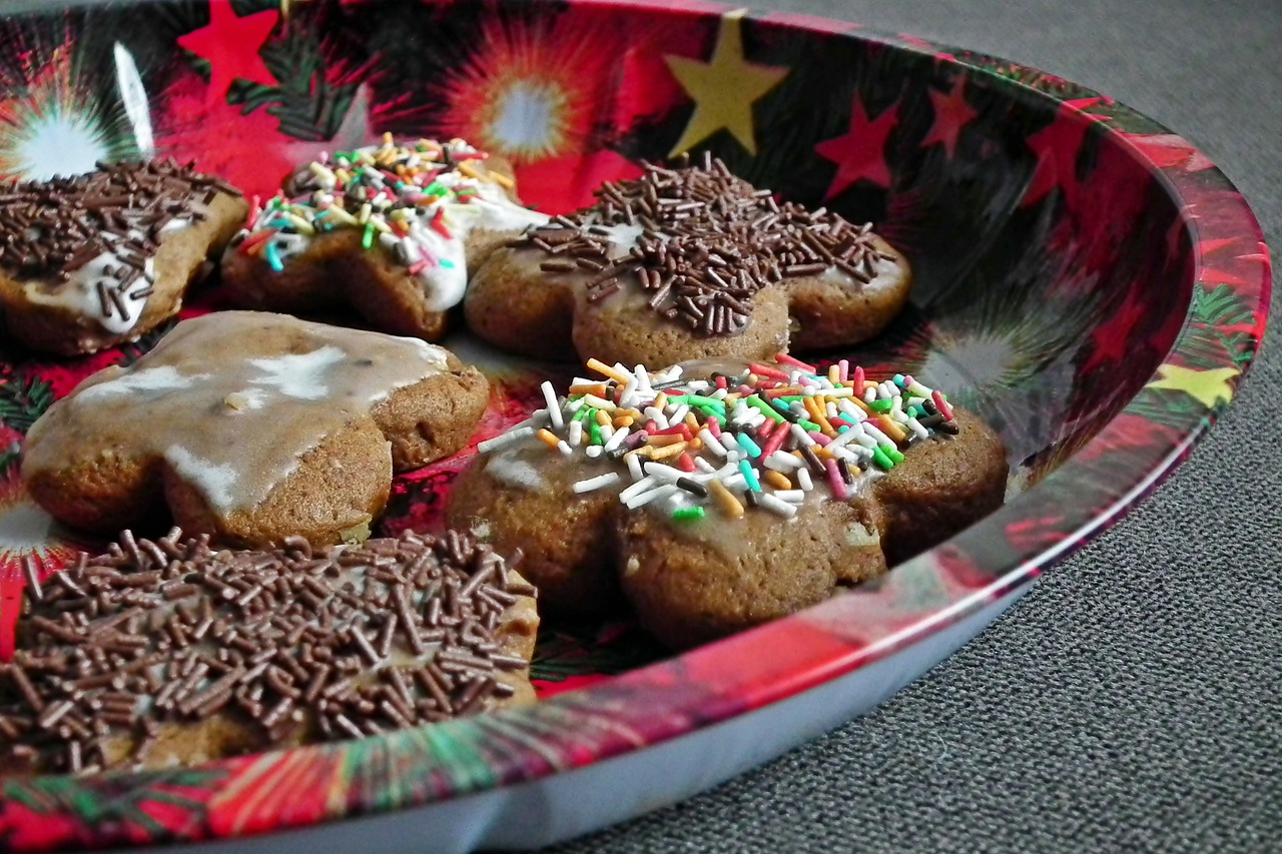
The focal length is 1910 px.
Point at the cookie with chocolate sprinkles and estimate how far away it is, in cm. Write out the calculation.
Location: (687, 277)
Edge pixels: (468, 288), (906, 265)
Size in the image = sqrt((906 - 468)^2 + (288 - 265)^2) = 439 px
Physical size ≈ 6.7 cm
Depth = focal length * physical size / size in the image = 1910 * 6.7 / 439 = 29.2 cm
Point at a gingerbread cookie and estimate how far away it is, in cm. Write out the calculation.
Location: (728, 492)
Edge pixels: (448, 515), (1006, 465)
Size in the image = sqrt((1006 - 448)^2 + (515 - 465)^2) = 560 px
Physical size ≈ 7.1 cm
Depth = focal length * physical size / size in the image = 1910 * 7.1 / 560 = 24.2 cm
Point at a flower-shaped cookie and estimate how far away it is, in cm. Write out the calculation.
Location: (252, 431)
Edge pixels: (22, 466), (484, 396)
Size in the image = sqrt((484 - 22)^2 + (466 - 396)^2) = 467 px
Physical size ≈ 6.4 cm
Depth = focal length * physical size / size in the image = 1910 * 6.4 / 467 = 26.2 cm
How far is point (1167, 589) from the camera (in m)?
0.249
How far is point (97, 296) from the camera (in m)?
0.296
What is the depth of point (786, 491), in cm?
23.6
